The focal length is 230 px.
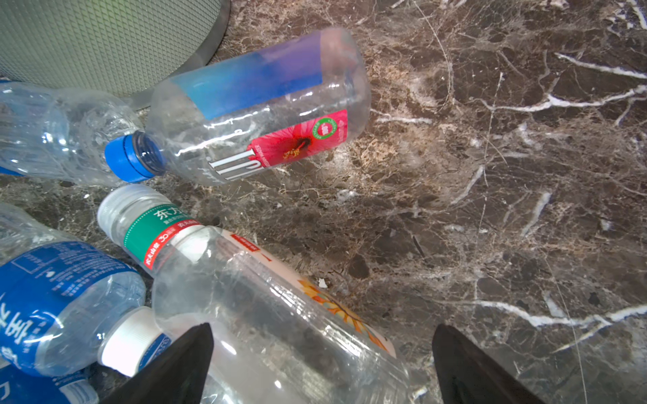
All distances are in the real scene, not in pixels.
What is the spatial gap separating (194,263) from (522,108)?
278mm

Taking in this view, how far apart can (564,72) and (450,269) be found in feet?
0.658

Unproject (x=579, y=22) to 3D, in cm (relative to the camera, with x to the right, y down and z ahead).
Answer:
(24.2, -16.4, 21.3)

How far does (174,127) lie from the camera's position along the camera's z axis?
5.45 inches

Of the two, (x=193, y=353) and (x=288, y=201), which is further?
(x=288, y=201)

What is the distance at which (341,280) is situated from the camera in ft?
0.572

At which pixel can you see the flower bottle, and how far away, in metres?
(258,104), 0.136 metres

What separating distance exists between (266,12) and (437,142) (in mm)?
206

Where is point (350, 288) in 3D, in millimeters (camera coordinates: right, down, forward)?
(23, 57, 173)

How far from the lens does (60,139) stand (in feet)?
0.466

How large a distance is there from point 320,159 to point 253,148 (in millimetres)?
67

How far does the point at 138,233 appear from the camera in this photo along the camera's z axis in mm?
137

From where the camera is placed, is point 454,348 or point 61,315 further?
point 61,315

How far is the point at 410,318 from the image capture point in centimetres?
16.7

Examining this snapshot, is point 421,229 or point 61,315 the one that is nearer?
point 61,315

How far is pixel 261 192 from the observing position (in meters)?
0.191

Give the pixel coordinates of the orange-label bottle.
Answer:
[266, 307]

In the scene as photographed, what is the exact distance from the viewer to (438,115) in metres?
0.199

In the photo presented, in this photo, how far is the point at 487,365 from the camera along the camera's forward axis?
0.067m
